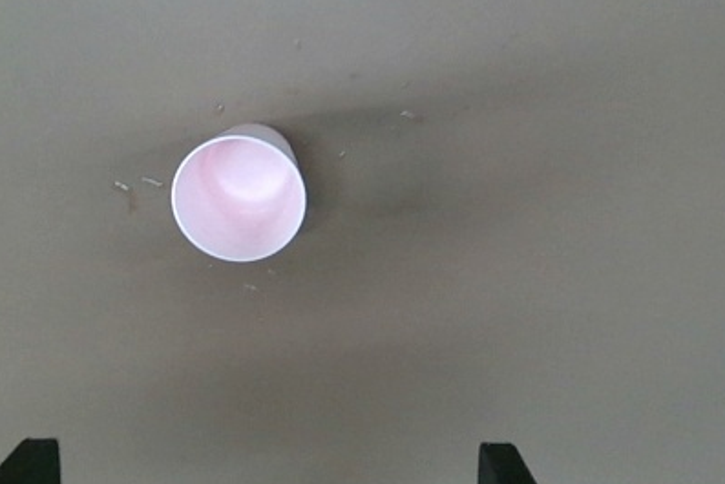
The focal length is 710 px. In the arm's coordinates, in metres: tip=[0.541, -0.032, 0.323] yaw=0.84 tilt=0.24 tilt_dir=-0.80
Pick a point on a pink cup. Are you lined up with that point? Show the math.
Pink cup: pixel (236, 192)
Spot straight below the gripper: (309, 127)
Error right in the picture ≈ -0.050 m
Error up in the picture ≈ -0.043 m
Picture right, in the arm's axes = (cos(yaw), sin(yaw)) = (cos(0.84), sin(0.84)) = (0.667, 0.745)
Picture up, in the arm's axes = (-sin(yaw), cos(yaw)) = (-0.745, 0.667)
Move = error right · picture right + error up · picture up = -0.050 · (0.667, 0.745) + (-0.043) · (-0.745, 0.667) = (-0.001, -0.066) m
New position = tip + move = (0.541, -0.032) + (-0.001, -0.066) = (0.540, -0.098) m
Distance to move = √((-0.001)² + (-0.066)²) = 0.066 m
Lined up (within 0.02 m)? 0.066 ≥ 0.02, so no
